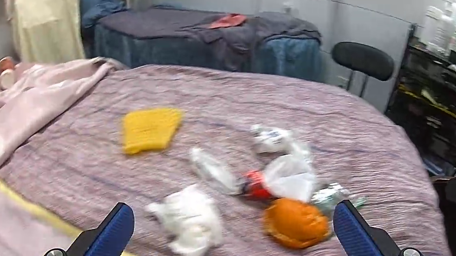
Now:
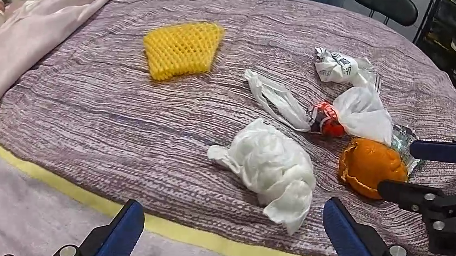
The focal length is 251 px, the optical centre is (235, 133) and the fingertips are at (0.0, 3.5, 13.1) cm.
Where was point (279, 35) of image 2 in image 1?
[230, 113]
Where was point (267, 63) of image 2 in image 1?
[213, 140]
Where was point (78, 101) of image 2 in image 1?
[71, 165]
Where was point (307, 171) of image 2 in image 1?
[207, 220]
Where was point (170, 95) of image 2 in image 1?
[136, 166]
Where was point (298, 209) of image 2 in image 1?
[195, 246]
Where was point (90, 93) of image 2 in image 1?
[81, 160]
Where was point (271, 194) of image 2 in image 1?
[179, 236]
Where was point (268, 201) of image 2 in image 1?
[179, 240]
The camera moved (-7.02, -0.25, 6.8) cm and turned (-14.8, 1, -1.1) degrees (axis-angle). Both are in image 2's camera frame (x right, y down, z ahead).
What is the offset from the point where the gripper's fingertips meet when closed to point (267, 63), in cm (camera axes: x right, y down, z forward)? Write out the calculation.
In image 1: (213, 140)
Lens distortion: small
Without the rotation = (213, 140) rotated by (14.8, -1, 1.1) degrees = (208, 74)
Parallax in x = 208 - 267 = -59 px
Pixels from centre = 208 - 235 = -27 px
Depth = (focal length × move right - pixels from centre × move ahead) / parallax = (251 × (-7.02) - (-27) × 6.8) / (-59) = (-1762.02 - (-183.6)) / (-59) = -1578.42 / (-59) = 26.8 cm
Right of the camera ≈ 3.6 cm
Down from the camera ≈ -7.7 cm
Offset = (right, down, depth) - fingertips = (3.6, -7.7, 26.8) - (0.0, 3.5, 13.1) = (3.6, -11.2, 13.7) cm
Between the fingers? no
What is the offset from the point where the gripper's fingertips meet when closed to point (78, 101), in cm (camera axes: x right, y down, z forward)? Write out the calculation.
In image 1: (71, 165)
Lens distortion: too large to triangulate
Estimated depth ≈ 23.0 cm
Right of the camera ≈ -16.8 cm
Down from the camera ≈ -3.5 cm
Offset = (right, down, depth) - fingertips = (-16.8, -3.5, 23.0) - (0.0, 3.5, 13.1) = (-16.8, -7.0, 9.9) cm
Between the fingers? no
